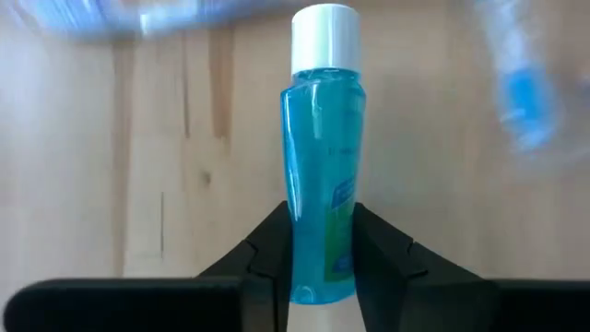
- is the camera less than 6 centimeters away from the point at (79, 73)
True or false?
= False.
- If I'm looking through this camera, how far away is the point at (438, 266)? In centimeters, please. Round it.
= 6
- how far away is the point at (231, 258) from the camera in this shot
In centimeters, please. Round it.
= 7
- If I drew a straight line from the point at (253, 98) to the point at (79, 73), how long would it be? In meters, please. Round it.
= 0.08
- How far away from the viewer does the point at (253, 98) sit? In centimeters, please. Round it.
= 13
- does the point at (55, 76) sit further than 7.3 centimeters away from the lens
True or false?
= True.
